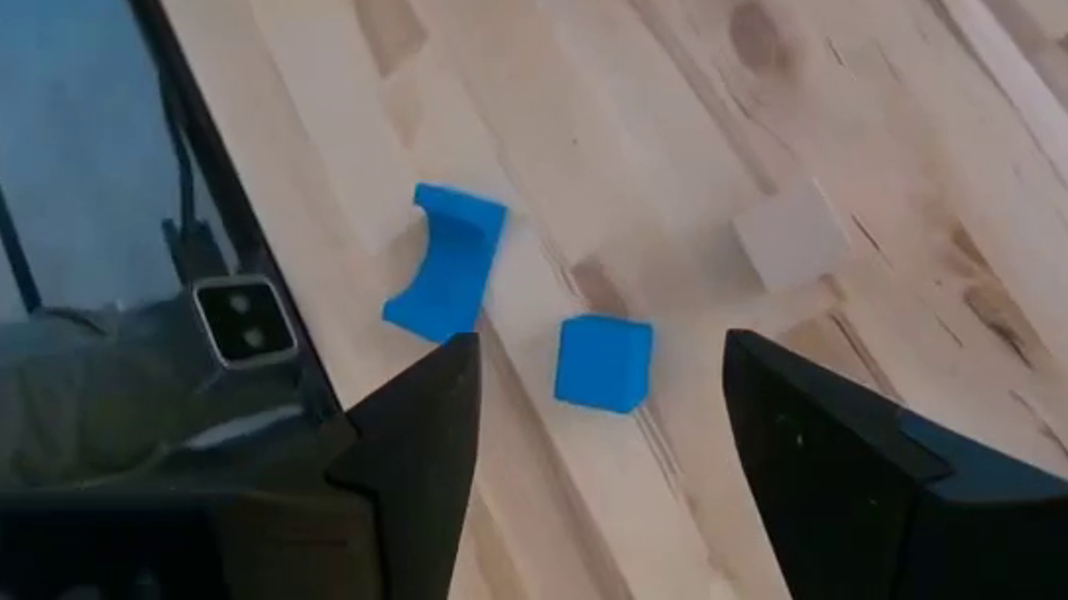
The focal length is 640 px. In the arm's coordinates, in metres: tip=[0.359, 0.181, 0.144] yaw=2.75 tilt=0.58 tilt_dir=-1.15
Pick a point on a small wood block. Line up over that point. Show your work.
Small wood block: pixel (797, 244)
Where the gripper would land: (744, 305)
Offset right in the picture ~ 0.021 m
Offset up in the picture ~ 0.023 m
Picture right, in the arm's axes = (cos(yaw), sin(yaw)) = (cos(2.75), sin(2.75)) = (-0.924, 0.382)
Picture up, in the arm's axes = (-sin(yaw), cos(yaw)) = (-0.382, -0.924)
Move = offset right * picture right + offset up * picture up = 0.021 * (-0.924, 0.382) + 0.023 * (-0.382, -0.924) = (-0.028, -0.013) m
Goal = tip + move = (0.359, 0.181) + (-0.028, -0.013) = (0.331, 0.168) m
Distance to move = sqrt((-0.028)**2 + (-0.013)**2) = 0.031 m
Lined up before the move (within 0.02 m)? 0.031 >= 0.02, so no
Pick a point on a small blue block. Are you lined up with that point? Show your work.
Small blue block: pixel (604, 343)
Where the gripper would land: (744, 305)
Offset right in the picture ~ -0.045 m
Offset up in the picture ~ -0.013 m
Picture right, in the arm's axes = (cos(yaw), sin(yaw)) = (cos(2.75), sin(2.75)) = (-0.924, 0.382)
Picture up, in the arm's axes = (-sin(yaw), cos(yaw)) = (-0.382, -0.924)
Move = offset right * picture right + offset up * picture up = -0.045 * (-0.924, 0.382) + (-0.013) * (-0.382, -0.924) = (0.047, -0.005) m
Goal = tip + move = (0.359, 0.181) + (0.047, -0.005) = (0.406, 0.176) m
Distance to move = sqrt(0.047**2 + (-0.005)**2) = 0.047 m
Lined up (within 0.02 m)? 0.047 >= 0.02, so no
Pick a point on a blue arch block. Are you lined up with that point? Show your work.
Blue arch block: pixel (433, 311)
Where the gripper would land: (744, 305)
Offset right in the picture ~ -0.124 m
Offset up in the picture ~ -0.005 m
Picture right, in the arm's axes = (cos(yaw), sin(yaw)) = (cos(2.75), sin(2.75)) = (-0.924, 0.382)
Picture up, in the arm's axes = (-sin(yaw), cos(yaw)) = (-0.382, -0.924)
Move = offset right * picture right + offset up * picture up = -0.124 * (-0.924, 0.382) + (-0.005) * (-0.382, -0.924) = (0.116, -0.043) m
Goal = tip + move = (0.359, 0.181) + (0.116, -0.043) = (0.475, 0.138) m
Distance to move = sqrt(0.116**2 + (-0.043)**2) = 0.124 m
Lined up (within 0.02 m)? 0.124 >= 0.02, so no
